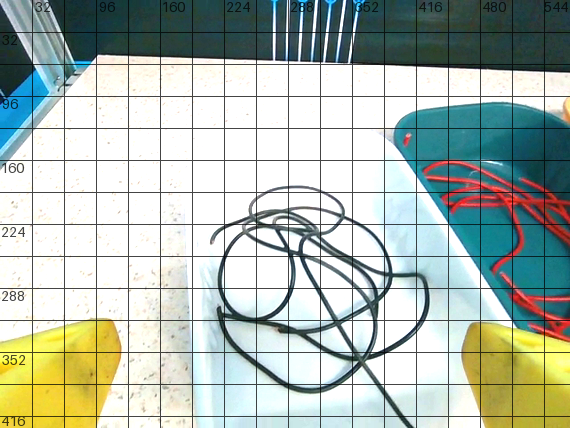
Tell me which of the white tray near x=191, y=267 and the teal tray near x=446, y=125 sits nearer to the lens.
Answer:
The white tray
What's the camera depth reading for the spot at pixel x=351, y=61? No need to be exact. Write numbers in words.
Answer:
Twenty inches
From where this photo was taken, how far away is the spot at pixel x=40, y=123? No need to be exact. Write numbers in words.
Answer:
Fifteen inches
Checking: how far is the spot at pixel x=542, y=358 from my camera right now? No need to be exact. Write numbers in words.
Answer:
Three inches
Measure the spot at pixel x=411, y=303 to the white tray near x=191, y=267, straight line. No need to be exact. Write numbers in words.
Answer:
Six inches
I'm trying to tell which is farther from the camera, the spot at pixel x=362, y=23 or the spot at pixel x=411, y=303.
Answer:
The spot at pixel x=362, y=23
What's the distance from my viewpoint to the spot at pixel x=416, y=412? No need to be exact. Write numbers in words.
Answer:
Eight inches
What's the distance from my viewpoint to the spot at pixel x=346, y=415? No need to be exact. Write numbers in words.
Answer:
Eight inches
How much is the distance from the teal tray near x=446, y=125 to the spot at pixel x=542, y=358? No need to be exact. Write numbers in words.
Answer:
Eleven inches
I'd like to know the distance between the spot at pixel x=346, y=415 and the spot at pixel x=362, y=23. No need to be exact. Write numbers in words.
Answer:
Eighteen inches
